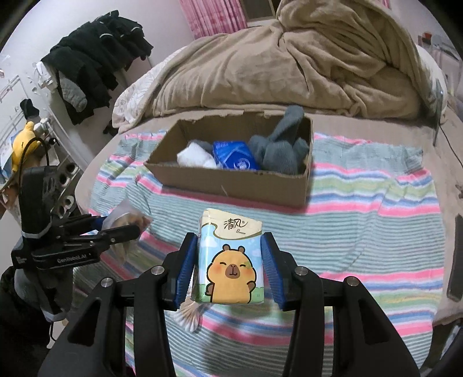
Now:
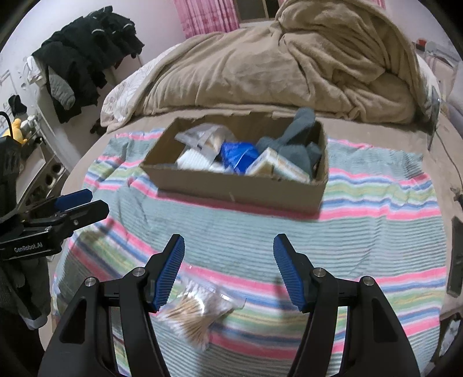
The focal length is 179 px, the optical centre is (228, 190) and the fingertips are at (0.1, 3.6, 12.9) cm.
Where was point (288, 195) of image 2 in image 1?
[273, 189]
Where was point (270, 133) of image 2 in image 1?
[262, 131]
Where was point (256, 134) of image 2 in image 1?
[249, 133]
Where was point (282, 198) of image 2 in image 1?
[268, 192]
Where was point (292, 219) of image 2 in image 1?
[279, 213]
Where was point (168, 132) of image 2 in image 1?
[171, 133]
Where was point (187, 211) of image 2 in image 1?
[186, 205]
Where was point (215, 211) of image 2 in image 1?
[210, 205]
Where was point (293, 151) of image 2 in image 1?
[278, 146]
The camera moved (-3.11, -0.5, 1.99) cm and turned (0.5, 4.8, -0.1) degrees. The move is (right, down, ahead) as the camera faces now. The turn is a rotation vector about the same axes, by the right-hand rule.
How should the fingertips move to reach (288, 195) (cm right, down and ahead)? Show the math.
In image 1: (273, 189)
Lens distortion: small
With the camera's turn undone = (273, 189) rotated by (-0.5, -4.8, 0.1) degrees = (257, 191)
Disparity in x = 257 − 288 = -31 px
Pixels from centre = 257 − 228 = 29 px
Depth = (focal length × move right − pixels from centre × move ahead) / disparity = (179 × (-3.11) − 29 × 1.99) / (-31) = (-556.69 − 57.71) / (-31) = -614.4 / (-31) = 19.8 cm
Right of the camera ≈ 6.9 cm
Down from the camera ≈ 0.7 cm
Offset = (right, down, depth) − fingertips = (6.9, 0.7, 19.8) − (0.1, 3.6, 12.9) = (6.8, -2.9, 6.9) cm
Would closing now pinch that exact spot? no
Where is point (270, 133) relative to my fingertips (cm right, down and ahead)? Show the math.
In image 1: (262, 131)
Lens distortion: small
With the camera's turn undone = (262, 131) rotated by (-0.5, -4.8, 0.1) degrees = (247, 133)
Disparity in x = 247 − 270 = -23 px
Pixels from centre = 247 − 228 = 19 px
Depth = (focal length × move right − pixels from centre × move ahead) / disparity = (179 × (-3.11) − 19 × 1.99) / (-23) = (-556.69 − 37.81) / (-23) = -594.5 / (-23) = 25.8 cm
Right of the camera ≈ 6.4 cm
Down from the camera ≈ -8.6 cm
Offset = (right, down, depth) − fingertips = (6.4, -8.6, 25.8) − (0.1, 3.6, 12.9) = (6.3, -12.2, 12.9) cm
Would closing now pinch that exact spot? no
